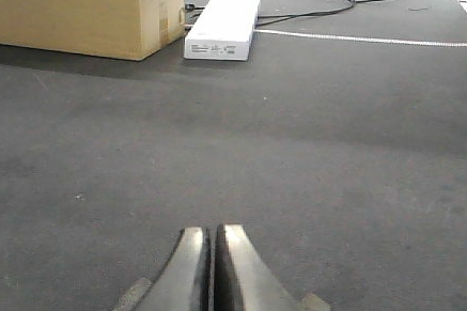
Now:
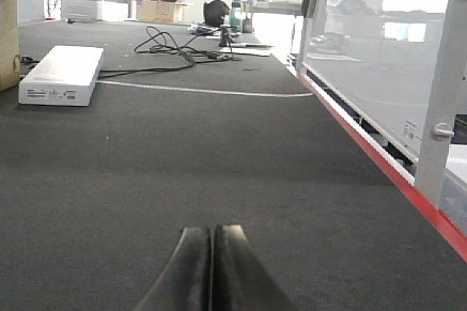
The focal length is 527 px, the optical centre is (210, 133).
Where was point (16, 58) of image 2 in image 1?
[181, 10]
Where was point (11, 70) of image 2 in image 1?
[177, 22]
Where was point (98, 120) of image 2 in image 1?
[256, 76]
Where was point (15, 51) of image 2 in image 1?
[180, 5]
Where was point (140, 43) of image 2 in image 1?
out of view
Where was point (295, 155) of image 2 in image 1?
[463, 123]
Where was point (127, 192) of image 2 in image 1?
[285, 162]
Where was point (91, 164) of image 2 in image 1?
[251, 128]
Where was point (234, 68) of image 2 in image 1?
[399, 9]
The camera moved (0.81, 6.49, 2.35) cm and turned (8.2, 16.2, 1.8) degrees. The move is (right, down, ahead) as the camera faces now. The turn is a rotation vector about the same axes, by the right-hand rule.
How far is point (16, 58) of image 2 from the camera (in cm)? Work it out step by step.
In image 1: (181, 10)
Lens distortion: small
Without the rotation = (181, 10) rotated by (-8.2, -16.2, -1.8) degrees = (24, 87)
Disparity in y = 87 - 58 = 29 px
Pixels from centre = 87 - 133 = -46 px
Depth = (focal length · move down - pixels from centre · move ahead) / disparity = (527 · 6.49 - (-46) · 2.35) / 29 = (3420.23 - (-108.1)) / 29 = 3528.33 / 29 = 121.7 cm
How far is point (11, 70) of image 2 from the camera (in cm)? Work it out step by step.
In image 1: (177, 22)
Lens distortion: small
Without the rotation = (177, 22) rotated by (-8.2, -16.2, -1.8) degrees = (20, 99)
Disparity in y = 99 - 70 = 29 px
Pixels from centre = 99 - 133 = -34 px
Depth = (focal length · move down - pixels from centre · move ahead) / disparity = (527 · 6.49 - (-34) · 2.35) / 29 = (3420.23 - (-79.9)) / 29 = 3500.13 / 29 = 120.7 cm
